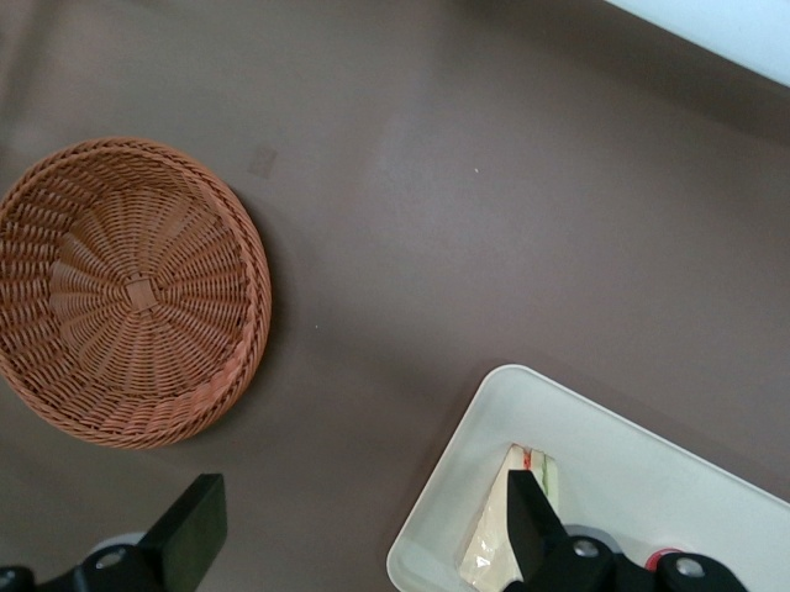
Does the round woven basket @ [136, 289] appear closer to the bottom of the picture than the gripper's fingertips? No.
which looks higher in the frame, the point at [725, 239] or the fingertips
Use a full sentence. The point at [725, 239] is higher in the frame.
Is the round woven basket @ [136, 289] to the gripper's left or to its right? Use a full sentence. The lateral correction needed for the round woven basket @ [136, 289] is to the left.
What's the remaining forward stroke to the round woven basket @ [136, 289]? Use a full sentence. Projected onto the approach axis, the distance from the fingertips to the round woven basket @ [136, 289] comes to 333 millimetres.
